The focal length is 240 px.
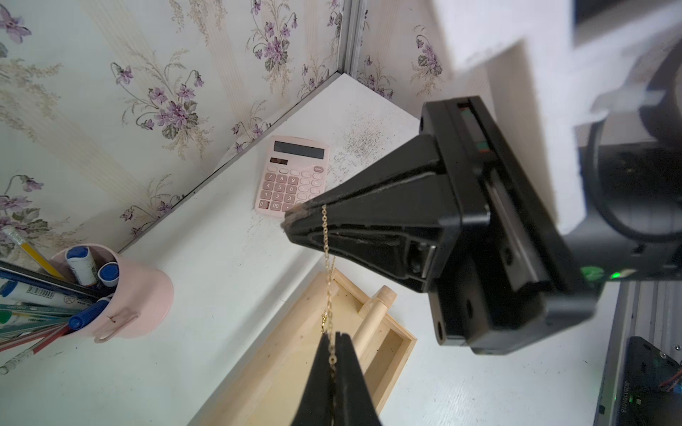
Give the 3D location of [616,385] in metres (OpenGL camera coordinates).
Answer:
(0.429, -0.252, -0.366)

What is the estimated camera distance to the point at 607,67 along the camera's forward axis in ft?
0.187

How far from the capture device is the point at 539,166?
8.2 centimetres

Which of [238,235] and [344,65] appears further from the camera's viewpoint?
[344,65]

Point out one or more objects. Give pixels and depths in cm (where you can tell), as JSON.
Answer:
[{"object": "thin gold necklace", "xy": [325, 236]}, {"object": "pink calculator", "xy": [292, 176], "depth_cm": 44.6}]

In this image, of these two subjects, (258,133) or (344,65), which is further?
(344,65)

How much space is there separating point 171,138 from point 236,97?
13.3cm

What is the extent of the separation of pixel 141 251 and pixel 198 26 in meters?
0.331

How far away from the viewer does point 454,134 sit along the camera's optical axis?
11.1 centimetres

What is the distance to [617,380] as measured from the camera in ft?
1.208

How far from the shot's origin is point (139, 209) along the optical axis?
1.257 feet

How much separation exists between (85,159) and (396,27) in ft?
1.942

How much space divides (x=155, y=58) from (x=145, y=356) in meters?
0.375

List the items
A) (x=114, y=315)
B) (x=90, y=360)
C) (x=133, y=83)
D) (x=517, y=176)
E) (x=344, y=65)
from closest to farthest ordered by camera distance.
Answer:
1. (x=517, y=176)
2. (x=114, y=315)
3. (x=133, y=83)
4. (x=90, y=360)
5. (x=344, y=65)

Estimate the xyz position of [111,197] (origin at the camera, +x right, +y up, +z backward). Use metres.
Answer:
(-0.320, 0.016, -0.339)

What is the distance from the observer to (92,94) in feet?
0.876

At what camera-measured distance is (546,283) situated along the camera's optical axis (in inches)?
3.10

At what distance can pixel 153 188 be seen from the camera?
1.299 feet
